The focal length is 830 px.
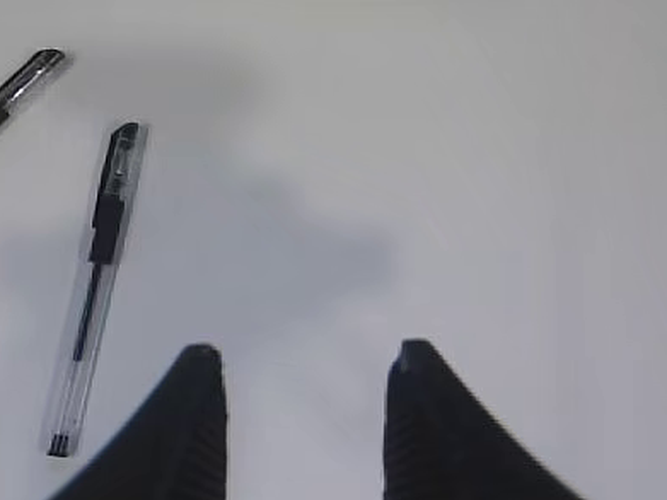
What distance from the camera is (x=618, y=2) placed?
42.4cm

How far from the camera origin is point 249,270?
0.379m

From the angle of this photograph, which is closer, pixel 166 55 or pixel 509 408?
pixel 509 408

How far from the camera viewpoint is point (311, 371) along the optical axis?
36.9cm

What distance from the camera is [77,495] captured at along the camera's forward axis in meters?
0.080

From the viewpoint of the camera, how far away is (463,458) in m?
0.088

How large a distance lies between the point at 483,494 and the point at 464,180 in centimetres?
32.2

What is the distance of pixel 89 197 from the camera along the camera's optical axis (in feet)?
1.259

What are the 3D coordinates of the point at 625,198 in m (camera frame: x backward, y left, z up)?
(-0.397, -0.136, 0.024)

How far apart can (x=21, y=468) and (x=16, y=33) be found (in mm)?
204

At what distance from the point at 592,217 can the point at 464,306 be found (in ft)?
0.245

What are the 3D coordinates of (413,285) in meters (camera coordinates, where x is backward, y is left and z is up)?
(-0.381, -0.036, -0.016)

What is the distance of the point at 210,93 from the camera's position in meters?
0.400

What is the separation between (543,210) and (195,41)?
0.187 meters

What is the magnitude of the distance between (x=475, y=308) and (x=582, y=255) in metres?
0.057

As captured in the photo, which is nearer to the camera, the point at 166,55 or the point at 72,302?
the point at 72,302

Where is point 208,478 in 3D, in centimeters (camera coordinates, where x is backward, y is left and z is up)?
(-10.0, 1.5, -2.7)

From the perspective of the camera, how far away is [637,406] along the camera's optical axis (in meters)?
0.374

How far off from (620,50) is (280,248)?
197 mm

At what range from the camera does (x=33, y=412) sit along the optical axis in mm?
359
